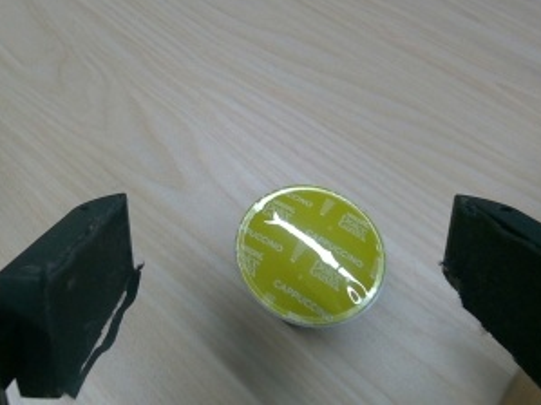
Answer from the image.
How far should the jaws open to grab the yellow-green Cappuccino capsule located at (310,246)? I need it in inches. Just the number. 2.0
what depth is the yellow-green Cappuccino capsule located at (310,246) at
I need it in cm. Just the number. 13.7
